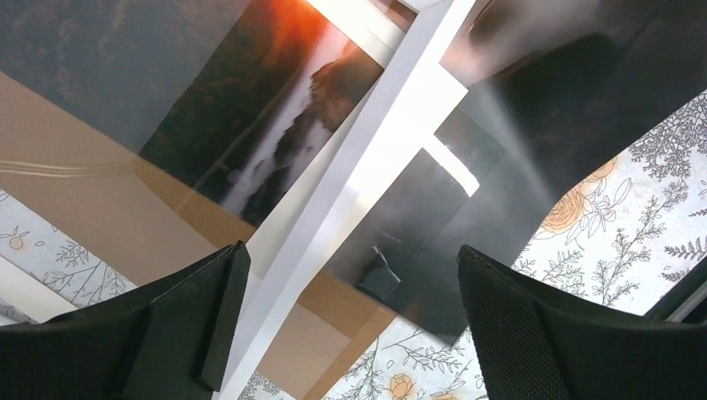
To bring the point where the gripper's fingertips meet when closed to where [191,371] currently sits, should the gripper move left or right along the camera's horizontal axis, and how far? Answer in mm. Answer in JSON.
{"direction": "left", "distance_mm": 43}

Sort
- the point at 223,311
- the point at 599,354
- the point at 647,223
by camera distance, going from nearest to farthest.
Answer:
the point at 599,354
the point at 223,311
the point at 647,223

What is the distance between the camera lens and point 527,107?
237mm

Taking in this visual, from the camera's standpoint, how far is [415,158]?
0.783ft

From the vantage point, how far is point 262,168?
235 millimetres

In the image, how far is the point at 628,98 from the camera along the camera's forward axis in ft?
0.791

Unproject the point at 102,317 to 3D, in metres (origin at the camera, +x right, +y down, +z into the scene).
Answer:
(-0.050, 0.023, 0.071)

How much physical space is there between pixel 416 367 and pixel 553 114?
20.3 cm

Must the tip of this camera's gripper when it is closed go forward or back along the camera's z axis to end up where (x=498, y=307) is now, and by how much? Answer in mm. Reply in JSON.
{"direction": "back", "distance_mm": 46}

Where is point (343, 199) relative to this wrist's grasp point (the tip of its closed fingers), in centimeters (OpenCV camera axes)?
(-0.5, -2.1, 6.2)

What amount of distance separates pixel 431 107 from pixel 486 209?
79mm

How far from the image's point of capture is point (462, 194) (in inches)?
9.61

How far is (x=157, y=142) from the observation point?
228 mm

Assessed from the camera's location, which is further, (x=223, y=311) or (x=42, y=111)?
(x=42, y=111)

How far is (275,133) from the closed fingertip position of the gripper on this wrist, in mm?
115

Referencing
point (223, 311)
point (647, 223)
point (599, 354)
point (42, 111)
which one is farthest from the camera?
point (647, 223)

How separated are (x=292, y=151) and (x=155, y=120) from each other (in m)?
0.088

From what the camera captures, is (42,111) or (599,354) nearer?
(599,354)

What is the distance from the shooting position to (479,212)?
0.809 feet

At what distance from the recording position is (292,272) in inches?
8.62

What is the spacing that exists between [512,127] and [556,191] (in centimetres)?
5.5

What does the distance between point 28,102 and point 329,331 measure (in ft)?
0.795

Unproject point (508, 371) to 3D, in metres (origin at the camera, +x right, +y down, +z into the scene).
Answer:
(0.041, 0.045, 0.096)

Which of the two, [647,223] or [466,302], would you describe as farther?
[647,223]

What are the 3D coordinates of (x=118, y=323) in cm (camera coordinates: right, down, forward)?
(-4.6, 2.3, 6.9)

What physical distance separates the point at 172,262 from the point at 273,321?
0.081 m

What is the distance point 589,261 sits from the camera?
0.258 m
